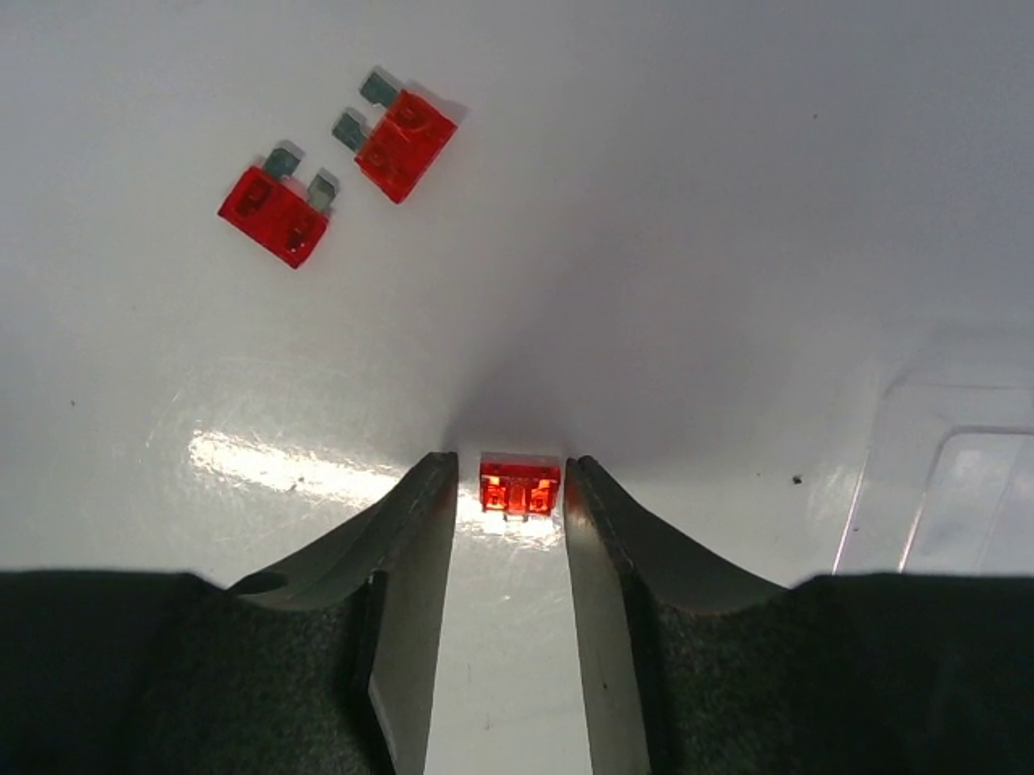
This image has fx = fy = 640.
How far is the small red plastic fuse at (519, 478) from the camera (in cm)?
16.0
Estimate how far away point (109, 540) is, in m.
0.157
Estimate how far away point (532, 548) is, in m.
0.160
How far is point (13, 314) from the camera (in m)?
0.135
